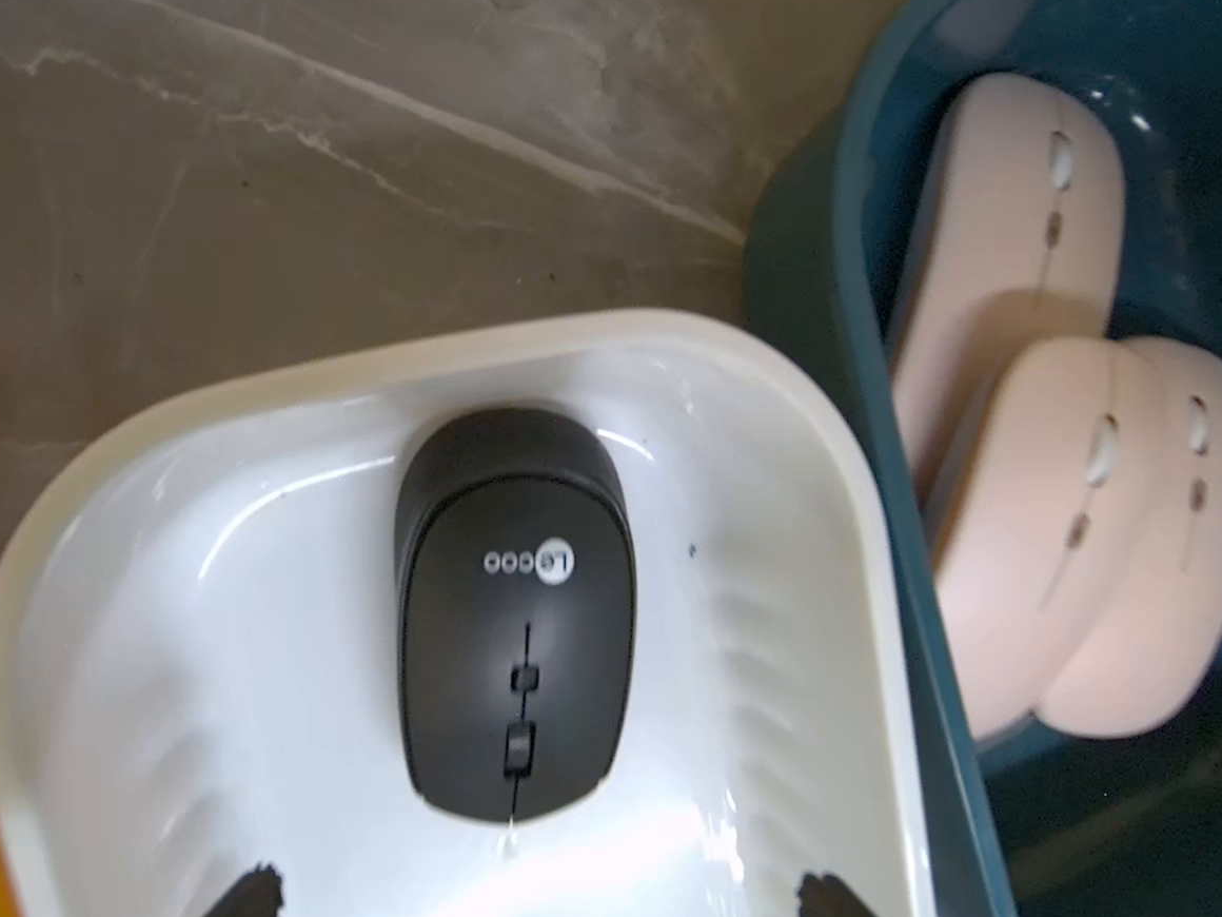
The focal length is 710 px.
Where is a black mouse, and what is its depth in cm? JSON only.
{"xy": [512, 514], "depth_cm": 15.9}
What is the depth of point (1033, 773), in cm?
22.3
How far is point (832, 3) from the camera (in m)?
0.193
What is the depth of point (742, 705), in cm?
18.9
